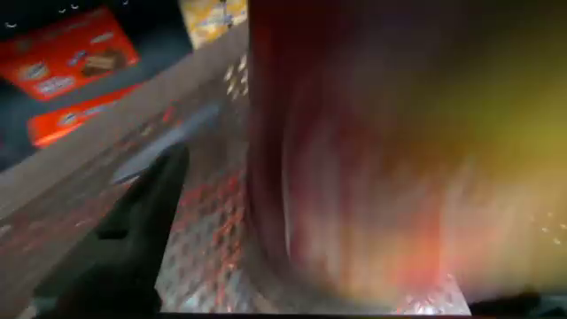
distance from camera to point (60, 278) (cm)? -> About 6.4cm.
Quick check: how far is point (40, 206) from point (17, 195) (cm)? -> They're about 1.1cm apart.
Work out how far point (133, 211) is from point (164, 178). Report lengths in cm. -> About 1.7cm, straight-line.
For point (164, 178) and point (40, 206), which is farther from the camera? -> That would be point (40, 206).
